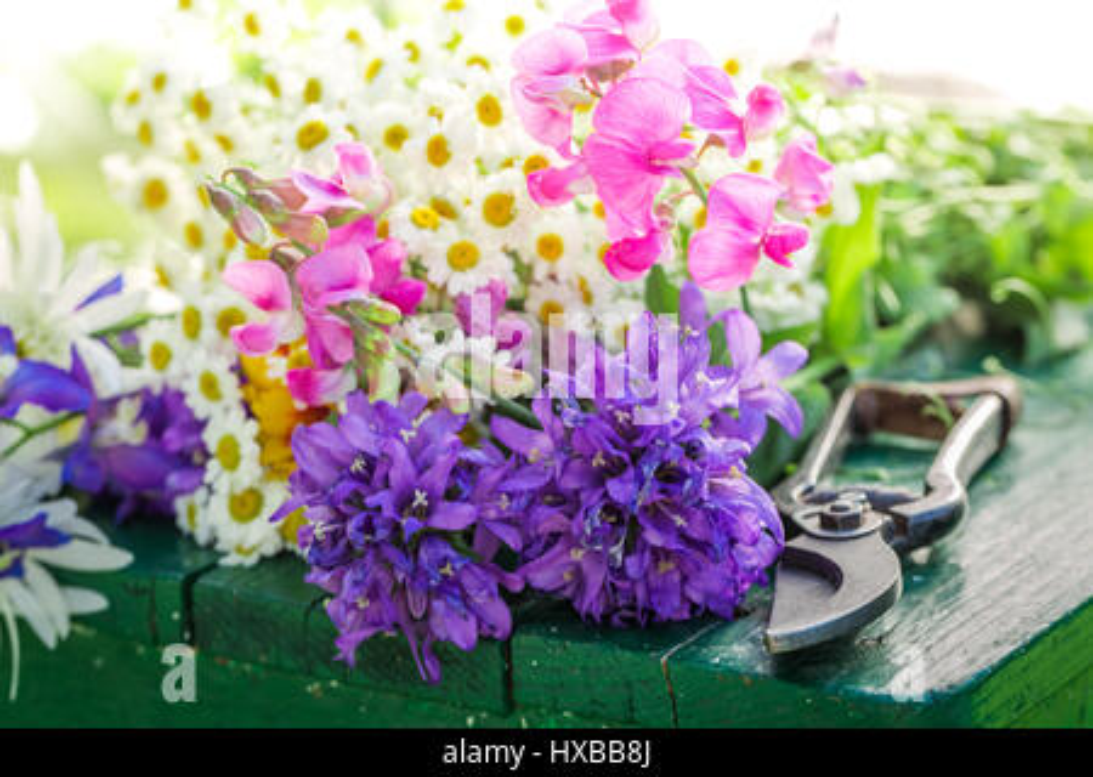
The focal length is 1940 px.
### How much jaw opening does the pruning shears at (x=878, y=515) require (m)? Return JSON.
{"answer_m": 0.054}

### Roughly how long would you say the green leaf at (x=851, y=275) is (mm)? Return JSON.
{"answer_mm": 73}

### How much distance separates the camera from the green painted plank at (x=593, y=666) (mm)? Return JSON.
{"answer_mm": 648}

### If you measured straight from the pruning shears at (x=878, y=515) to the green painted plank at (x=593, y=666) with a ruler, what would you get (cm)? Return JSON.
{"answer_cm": 11.5}

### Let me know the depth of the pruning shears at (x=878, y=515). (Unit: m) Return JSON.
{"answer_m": 0.677}

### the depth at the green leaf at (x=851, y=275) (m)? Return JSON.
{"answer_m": 0.844}

